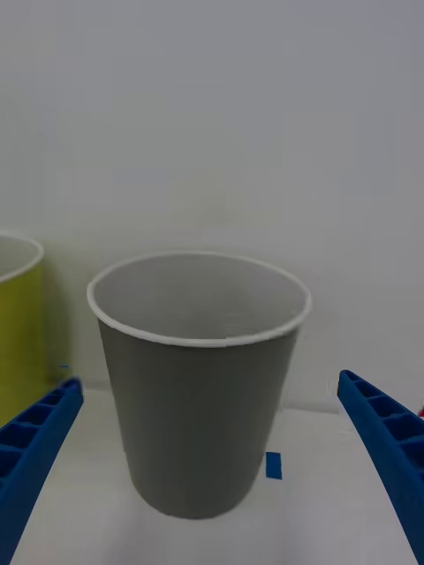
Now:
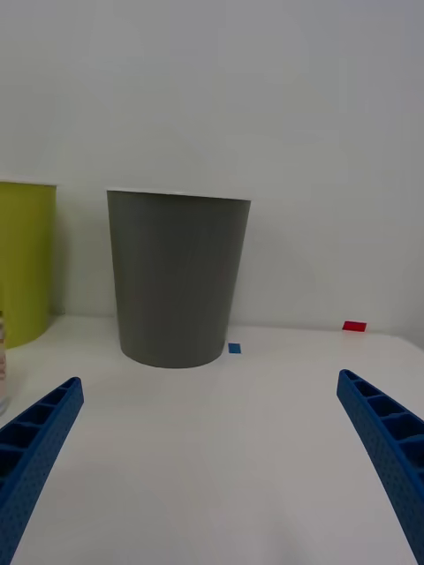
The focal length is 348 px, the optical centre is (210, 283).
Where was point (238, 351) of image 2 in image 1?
[278, 473]
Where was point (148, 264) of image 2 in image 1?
[150, 415]
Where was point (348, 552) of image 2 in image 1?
out of view
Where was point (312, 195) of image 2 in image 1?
[395, 257]
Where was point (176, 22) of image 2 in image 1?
[197, 4]
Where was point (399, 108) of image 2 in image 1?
out of view
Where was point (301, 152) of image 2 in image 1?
[385, 198]
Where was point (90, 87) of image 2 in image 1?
[77, 113]
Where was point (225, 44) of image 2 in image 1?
[276, 36]
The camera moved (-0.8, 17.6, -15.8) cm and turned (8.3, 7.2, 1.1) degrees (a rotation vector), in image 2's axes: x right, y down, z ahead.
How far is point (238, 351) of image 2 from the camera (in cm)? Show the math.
In image 1: (278, 473)
Lens distortion: small
With the camera's turn undone = (278, 473) rotated by (-8.3, -7.2, -1.1) degrees = (242, 539)
Disparity in y = 539 − 351 = 188 px
Pixels from centre = 539 − 283 = 256 px
Depth = (focal length × move down − pixels from centre × move ahead) / disparity = (348 × 17.6 − 256 × (-15.8)) / 188 = (6124.8 − (-4044.8)) / 188 = 10169.6 / 188 = 54.1 cm
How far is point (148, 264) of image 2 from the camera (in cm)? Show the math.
In image 1: (150, 415)
Lens distortion: small
With the camera's turn undone = (150, 415) rotated by (-8.3, -7.2, -1.1) degrees = (101, 484)
Disparity in y = 484 − 264 = 220 px
Pixels from centre = 484 − 283 = 201 px
Depth = (focal length × move down − pixels from centre × move ahead) / disparity = (348 × 17.6 − 201 × (-15.8)) / 220 = (6124.8 − (-3175.8)) / 220 = 9300.6 / 220 = 42.3 cm
